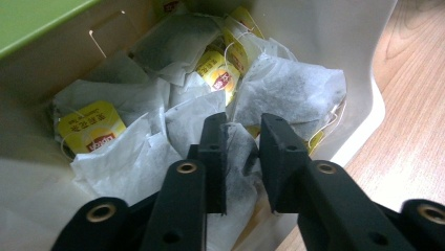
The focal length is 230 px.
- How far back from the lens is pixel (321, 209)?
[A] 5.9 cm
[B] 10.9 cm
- [A]
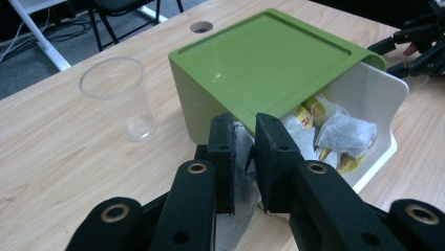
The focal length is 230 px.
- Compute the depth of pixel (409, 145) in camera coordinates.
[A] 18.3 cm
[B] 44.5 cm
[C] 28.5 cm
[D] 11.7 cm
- [C]
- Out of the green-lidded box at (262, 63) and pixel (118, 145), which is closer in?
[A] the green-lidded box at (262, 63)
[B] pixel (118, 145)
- [A]
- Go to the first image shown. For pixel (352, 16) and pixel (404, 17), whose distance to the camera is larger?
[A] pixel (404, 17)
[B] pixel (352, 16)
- [A]
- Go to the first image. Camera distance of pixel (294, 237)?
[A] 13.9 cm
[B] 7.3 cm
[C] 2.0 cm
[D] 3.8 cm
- [A]
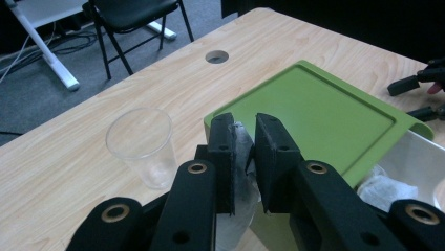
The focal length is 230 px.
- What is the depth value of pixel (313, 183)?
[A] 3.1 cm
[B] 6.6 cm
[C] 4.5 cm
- [B]
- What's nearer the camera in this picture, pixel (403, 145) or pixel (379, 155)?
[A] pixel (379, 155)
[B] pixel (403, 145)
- [A]
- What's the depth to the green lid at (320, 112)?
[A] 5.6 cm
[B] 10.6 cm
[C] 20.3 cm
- [C]
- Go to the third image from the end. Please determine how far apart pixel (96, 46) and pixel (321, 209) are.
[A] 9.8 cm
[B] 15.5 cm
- [B]
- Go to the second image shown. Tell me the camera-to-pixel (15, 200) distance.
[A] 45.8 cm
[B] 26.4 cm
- [B]
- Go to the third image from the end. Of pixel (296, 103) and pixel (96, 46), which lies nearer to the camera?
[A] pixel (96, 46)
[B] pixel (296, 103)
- [B]
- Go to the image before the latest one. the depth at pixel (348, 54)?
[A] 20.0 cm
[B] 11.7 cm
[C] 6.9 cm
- [A]
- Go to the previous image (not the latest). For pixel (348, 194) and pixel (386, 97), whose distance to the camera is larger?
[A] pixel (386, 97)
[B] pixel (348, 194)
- [A]
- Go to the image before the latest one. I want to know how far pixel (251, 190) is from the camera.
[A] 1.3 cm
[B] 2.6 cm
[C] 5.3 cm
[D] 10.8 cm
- [D]
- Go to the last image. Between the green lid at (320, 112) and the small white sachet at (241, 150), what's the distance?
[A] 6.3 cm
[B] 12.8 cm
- [B]
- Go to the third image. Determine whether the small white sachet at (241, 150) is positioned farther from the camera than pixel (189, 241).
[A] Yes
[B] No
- [A]
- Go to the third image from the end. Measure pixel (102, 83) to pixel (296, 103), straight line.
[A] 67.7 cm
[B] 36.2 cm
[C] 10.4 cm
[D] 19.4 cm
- [C]
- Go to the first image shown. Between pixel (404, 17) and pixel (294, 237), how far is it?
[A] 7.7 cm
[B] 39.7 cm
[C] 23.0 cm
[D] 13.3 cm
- [C]
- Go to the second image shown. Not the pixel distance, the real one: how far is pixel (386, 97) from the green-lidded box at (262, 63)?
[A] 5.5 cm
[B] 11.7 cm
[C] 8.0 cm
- [B]
